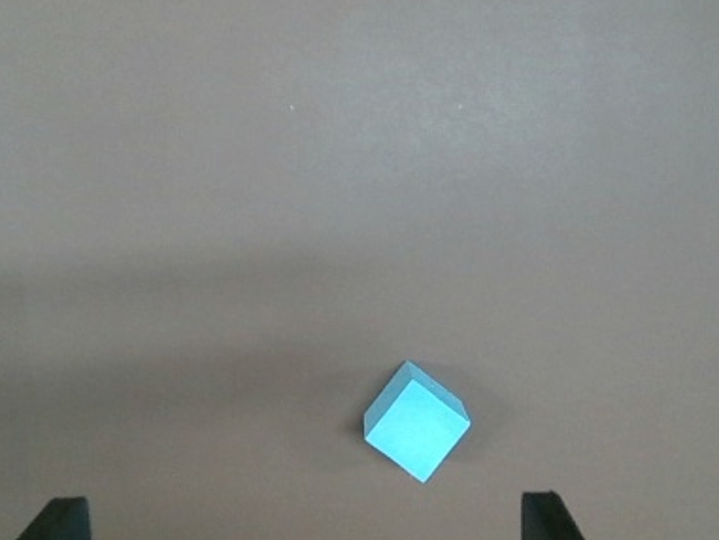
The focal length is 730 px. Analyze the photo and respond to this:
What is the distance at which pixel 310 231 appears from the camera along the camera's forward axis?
1.981 feet

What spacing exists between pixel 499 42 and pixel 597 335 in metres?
0.257

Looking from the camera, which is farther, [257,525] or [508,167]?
[257,525]

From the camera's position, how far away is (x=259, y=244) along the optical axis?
0.605m

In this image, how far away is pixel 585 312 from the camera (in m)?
0.616

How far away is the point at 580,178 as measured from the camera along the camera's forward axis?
1.968 ft

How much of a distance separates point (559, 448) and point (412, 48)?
0.359m

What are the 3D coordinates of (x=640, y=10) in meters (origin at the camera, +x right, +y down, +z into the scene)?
(0.228, -0.210, 0.580)

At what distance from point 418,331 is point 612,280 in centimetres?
16.8

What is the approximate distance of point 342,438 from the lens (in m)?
0.630

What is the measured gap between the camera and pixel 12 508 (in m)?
0.635

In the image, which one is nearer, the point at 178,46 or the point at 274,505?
the point at 178,46

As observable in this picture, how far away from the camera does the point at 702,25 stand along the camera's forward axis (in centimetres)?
58.3

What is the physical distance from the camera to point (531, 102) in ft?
1.937

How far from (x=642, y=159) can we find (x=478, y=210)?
0.142m

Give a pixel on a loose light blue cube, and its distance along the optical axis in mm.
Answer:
(416, 421), 566 mm

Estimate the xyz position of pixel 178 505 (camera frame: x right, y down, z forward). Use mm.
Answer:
(-156, 202, 636)
